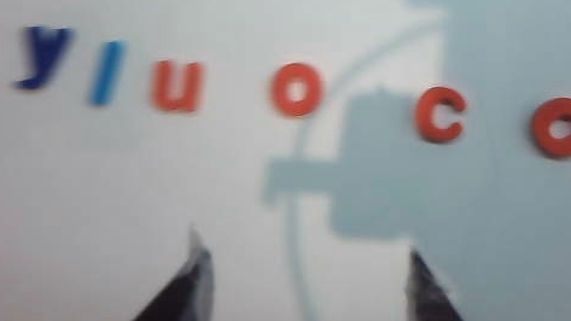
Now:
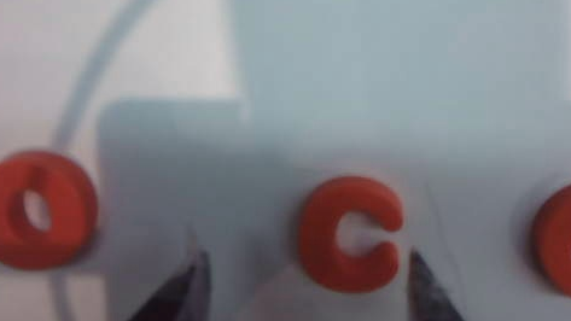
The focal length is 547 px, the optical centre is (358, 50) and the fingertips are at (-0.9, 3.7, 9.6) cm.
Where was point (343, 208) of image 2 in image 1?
[436, 100]
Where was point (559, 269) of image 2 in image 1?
[541, 137]
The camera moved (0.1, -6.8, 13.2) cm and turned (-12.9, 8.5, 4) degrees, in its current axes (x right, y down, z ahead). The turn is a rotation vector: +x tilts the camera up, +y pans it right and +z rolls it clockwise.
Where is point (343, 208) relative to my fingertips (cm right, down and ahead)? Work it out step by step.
Same point in image 1: (436, 100)
Lens distortion: small
With the camera's turn undone = (436, 100) rotated by (12.9, -8.5, -4) degrees = (353, -26)
Parallax in y = -26 - 208 = -234 px
Pixels from centre = -26 - 50 = -76 px
Depth = (focal length * move down - pixels from centre * move ahead) / parallax = (547 * (-6.8) - (-76) * 13.2) / (-234) = (-3719.6 - (-1003.2)) / (-234) = -2716.4 / (-234) = 11.6 cm
Right of the camera = (x - centre x) * depth / focal length = (343 - 358) * 11.6 / 547 = -0.3 cm
Down from the camera = (y - centre y) * depth / focal length = (208 - 50) * 11.6 / 547 = 3.4 cm
From the fingertips = (right, down, depth) - fingertips = (-0.3, 3.4, 11.6) - (-0.9, 3.7, 9.6) = (0.6, -0.3, 2.0) cm
If I closed now, would that point be between the fingertips? no
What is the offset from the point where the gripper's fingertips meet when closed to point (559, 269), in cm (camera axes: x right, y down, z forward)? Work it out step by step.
Same point in image 1: (541, 137)
Lens distortion: small
With the camera's turn undone = (541, 137) rotated by (12.9, -8.5, -4) degrees = (454, 2)
Parallax in y = 2 - 269 = -267 px
Pixels from centre = 2 - 50 = -48 px
Depth = (focal length * move down - pixels from centre * move ahead) / parallax = (547 * (-6.8) - (-48) * 13.2) / (-267) = (-3719.6 - (-633.6)) / (-267) = -3086 / (-267) = 11.6 cm
Right of the camera = (x - centre x) * depth / focal length = (559 - 358) * 11.6 / 547 = 4.3 cm
Down from the camera = (y - centre y) * depth / focal length = (269 - 50) * 11.6 / 547 = 4.6 cm
From the fingertips = (right, down, depth) - fingertips = (4.3, 4.6, 11.6) - (-0.9, 3.7, 9.6) = (5.2, 0.9, 2.0) cm
If I closed now, would that point be between the fingertips? no
